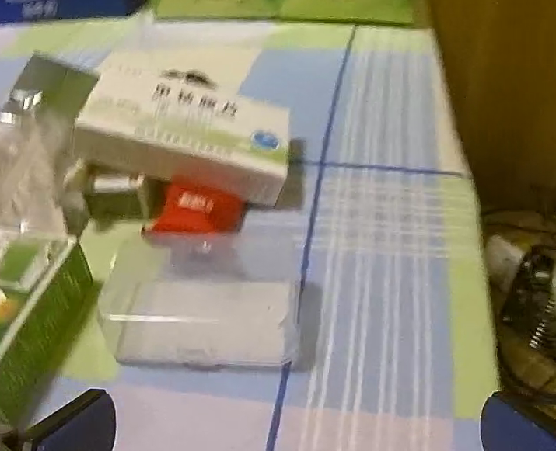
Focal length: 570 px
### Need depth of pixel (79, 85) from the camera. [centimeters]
37.9 cm

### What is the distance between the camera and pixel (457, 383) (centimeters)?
23.4 cm

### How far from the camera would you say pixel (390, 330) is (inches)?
10.2 in

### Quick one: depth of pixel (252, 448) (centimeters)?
21.6 cm

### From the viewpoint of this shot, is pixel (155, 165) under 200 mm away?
no

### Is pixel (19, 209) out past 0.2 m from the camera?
yes

